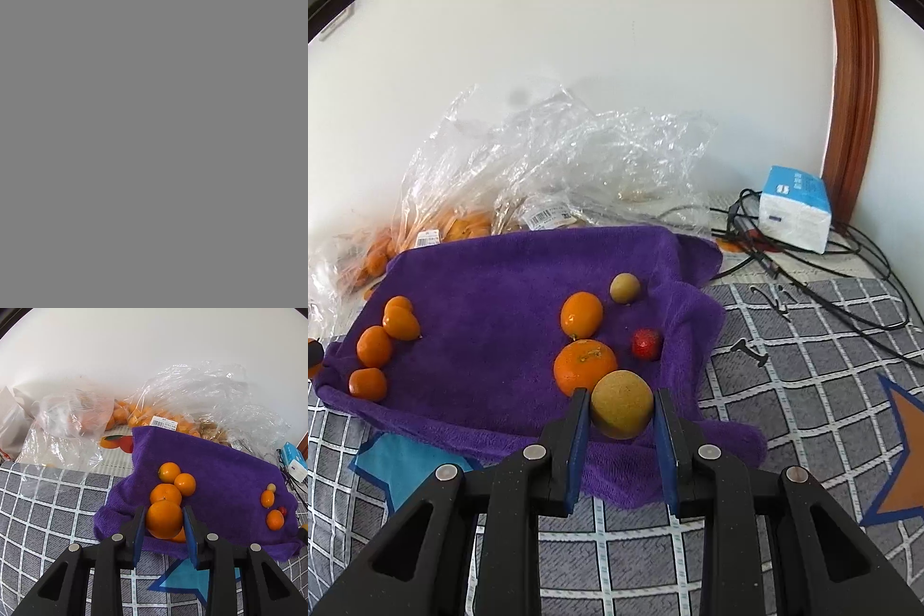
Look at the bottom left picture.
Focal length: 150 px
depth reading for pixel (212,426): 12.8in
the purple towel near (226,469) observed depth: 10.9in
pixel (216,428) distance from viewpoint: 12.4in
